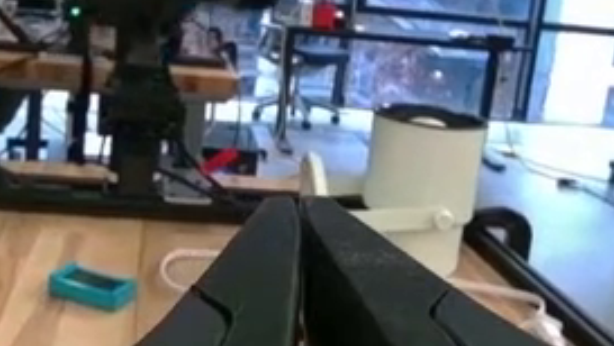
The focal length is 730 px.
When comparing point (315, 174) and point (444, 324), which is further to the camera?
point (315, 174)

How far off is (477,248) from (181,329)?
753 millimetres

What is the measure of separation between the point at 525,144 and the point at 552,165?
30.7 centimetres

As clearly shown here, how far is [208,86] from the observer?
1648 mm

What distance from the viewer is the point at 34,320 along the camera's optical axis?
0.54 meters

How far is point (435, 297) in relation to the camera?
7.6 cm

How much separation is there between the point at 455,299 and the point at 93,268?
595mm

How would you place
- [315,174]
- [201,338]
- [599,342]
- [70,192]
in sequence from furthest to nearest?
1. [70,192]
2. [315,174]
3. [599,342]
4. [201,338]

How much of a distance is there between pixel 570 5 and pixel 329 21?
1.62 meters

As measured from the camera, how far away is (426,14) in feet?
15.13

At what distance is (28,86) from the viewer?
5.412ft

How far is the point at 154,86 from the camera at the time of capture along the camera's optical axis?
0.73m

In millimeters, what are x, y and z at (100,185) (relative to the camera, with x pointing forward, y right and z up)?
(804, -231, -13)

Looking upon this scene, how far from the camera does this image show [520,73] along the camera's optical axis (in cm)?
481.6

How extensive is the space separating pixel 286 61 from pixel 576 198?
1759 mm

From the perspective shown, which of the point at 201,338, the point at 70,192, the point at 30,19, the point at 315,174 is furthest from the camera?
the point at 30,19

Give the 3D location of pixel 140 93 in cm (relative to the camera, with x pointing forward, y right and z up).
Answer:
(73.0, -17.0, 8.1)

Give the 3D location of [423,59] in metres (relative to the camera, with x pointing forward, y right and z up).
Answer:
(4.642, 0.724, 0.719)

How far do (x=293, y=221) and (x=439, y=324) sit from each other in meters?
0.03

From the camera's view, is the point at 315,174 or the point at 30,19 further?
the point at 30,19

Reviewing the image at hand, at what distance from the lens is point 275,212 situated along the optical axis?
0.323 ft

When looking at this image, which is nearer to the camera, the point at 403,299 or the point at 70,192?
the point at 403,299

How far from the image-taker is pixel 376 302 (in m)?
0.07
